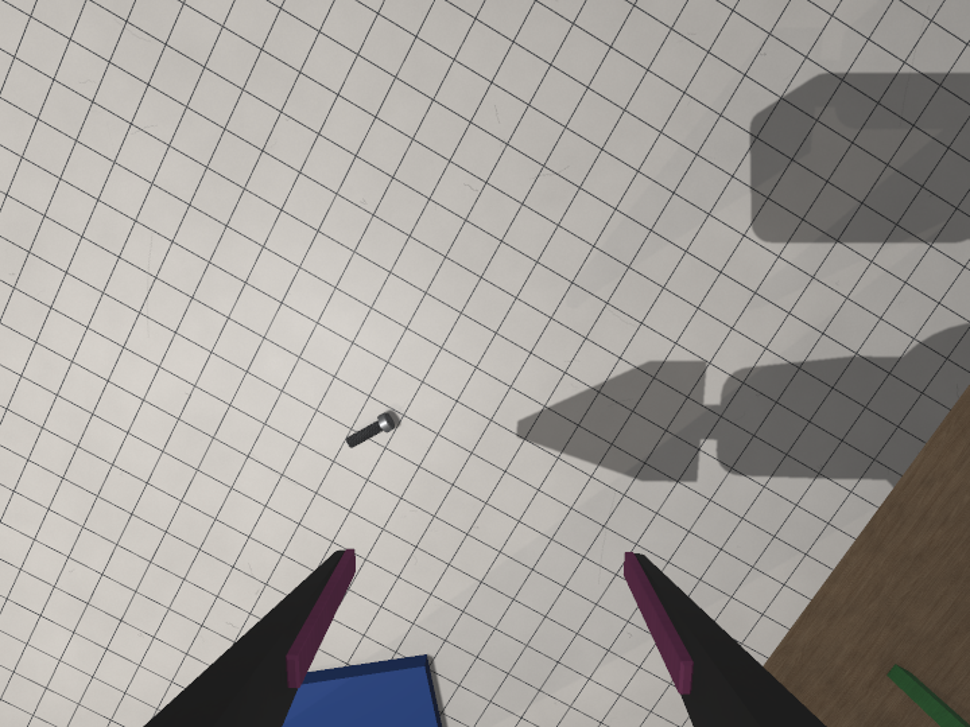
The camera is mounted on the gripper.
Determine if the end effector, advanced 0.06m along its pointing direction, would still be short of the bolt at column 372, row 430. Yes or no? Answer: yes
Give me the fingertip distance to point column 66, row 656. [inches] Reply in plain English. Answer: The straight-line distance between the gripper tips and point column 66, row 656 is 10.9in.
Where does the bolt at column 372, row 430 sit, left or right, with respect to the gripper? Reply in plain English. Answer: Horizontally, the bolt at column 372, row 430 is offset from the gripper to the left.
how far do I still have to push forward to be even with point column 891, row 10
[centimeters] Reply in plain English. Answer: Counting only the direction the gripper points, point column 891, row 10 is ahead of the jaw tips by 11.2cm.
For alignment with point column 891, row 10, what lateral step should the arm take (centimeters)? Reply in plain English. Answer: The horizontal offset in the image from the tool tip to point column 891, row 10 is 17.1cm to the right.
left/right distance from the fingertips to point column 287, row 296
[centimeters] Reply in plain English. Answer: Laterally, point column 287, row 296 lies away from the gripper tips by 9.6cm to the left.
